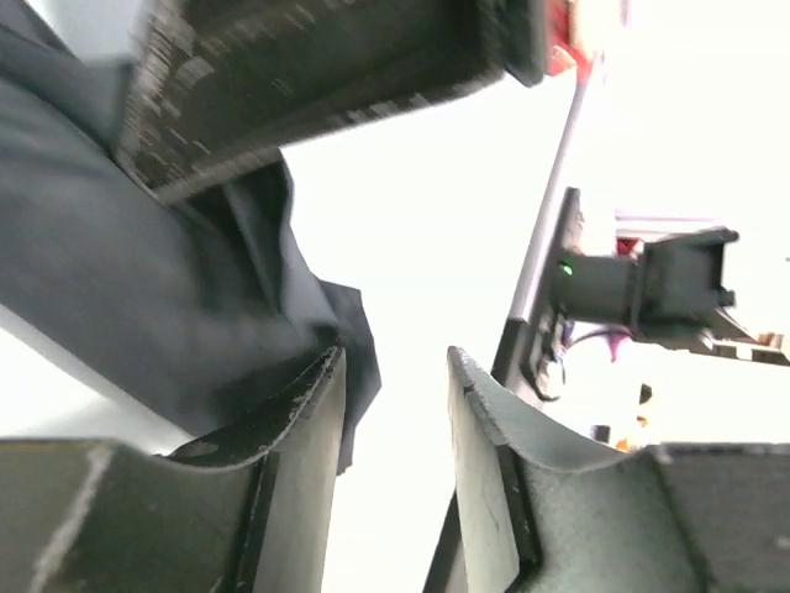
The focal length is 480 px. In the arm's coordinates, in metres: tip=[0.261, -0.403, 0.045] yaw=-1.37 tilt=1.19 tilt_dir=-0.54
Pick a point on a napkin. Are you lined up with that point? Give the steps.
Napkin: at (148, 309)
Going straight down, the gripper lands at: (311, 346)
Gap right in the image ≈ -0.059 m
Gap up in the image ≈ 0.021 m
Image right, in the arm's axes = (cos(yaw), sin(yaw)) = (cos(-1.37), sin(-1.37)) = (0.199, -0.980)
Image up, in the arm's axes = (-sin(yaw), cos(yaw)) = (0.980, 0.199)
Move = gap right · image right + gap up · image up = -0.059 · (0.199, -0.980) + 0.021 · (0.980, 0.199) = (0.009, 0.062) m
Goal = tip + move = (0.261, -0.403) + (0.009, 0.062) = (0.270, -0.341) m
Length of the move = √(0.009² + 0.062²) = 0.063 m
Lined up (within 0.02 m)? 0.063 ≥ 0.02, so no
